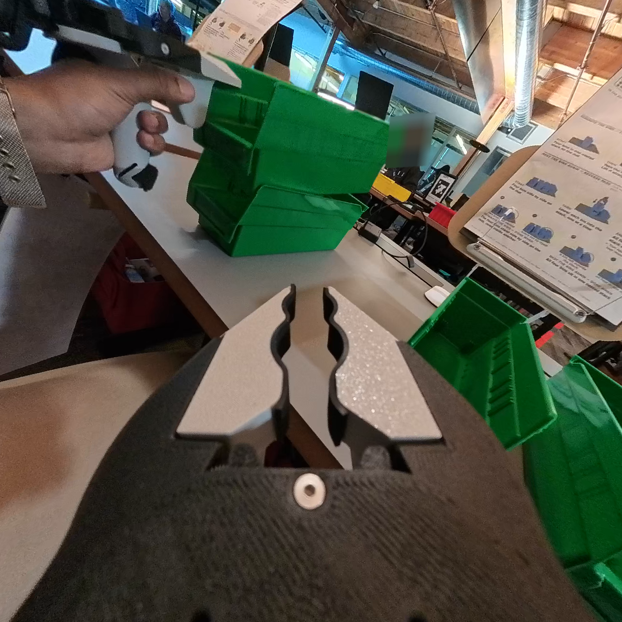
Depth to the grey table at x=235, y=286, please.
29.7 centimeters
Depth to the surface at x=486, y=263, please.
49.1 centimeters
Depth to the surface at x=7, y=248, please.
46.5 centimeters
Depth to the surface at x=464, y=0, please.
275.0 centimeters
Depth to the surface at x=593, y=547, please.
17.1 centimeters
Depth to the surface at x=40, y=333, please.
61.9 centimeters
